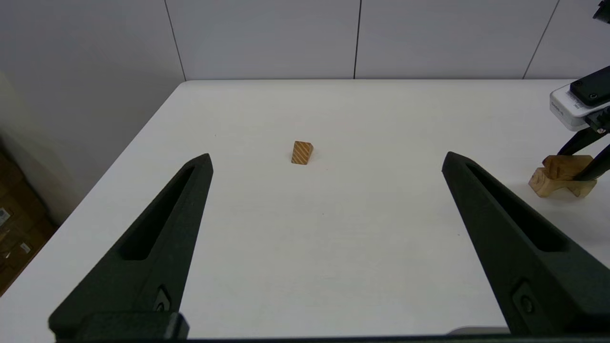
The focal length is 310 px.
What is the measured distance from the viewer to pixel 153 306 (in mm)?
67

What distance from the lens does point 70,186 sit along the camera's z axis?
3.145 ft

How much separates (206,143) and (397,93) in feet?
1.327

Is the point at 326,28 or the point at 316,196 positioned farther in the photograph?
the point at 326,28

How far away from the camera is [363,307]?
0.959 ft

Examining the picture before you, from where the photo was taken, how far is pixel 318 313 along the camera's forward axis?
0.943 feet

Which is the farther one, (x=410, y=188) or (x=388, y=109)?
(x=388, y=109)

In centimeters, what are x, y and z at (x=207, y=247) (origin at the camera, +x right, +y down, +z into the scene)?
(-11.5, 8.1, 34.7)

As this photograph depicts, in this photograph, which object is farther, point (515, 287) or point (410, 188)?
point (410, 188)

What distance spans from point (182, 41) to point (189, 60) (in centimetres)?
4.1

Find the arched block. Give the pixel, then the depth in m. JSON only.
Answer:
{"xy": [555, 183], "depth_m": 0.385}

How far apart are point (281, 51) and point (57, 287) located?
57.4cm

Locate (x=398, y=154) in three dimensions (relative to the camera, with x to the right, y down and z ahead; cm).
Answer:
(14.0, -3.3, 48.3)

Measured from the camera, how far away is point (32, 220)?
3.296ft

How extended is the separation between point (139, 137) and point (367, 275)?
0.442 m

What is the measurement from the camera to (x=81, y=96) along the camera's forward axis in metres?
0.751

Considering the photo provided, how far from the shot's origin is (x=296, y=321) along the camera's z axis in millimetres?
282

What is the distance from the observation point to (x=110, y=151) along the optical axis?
2.816 feet
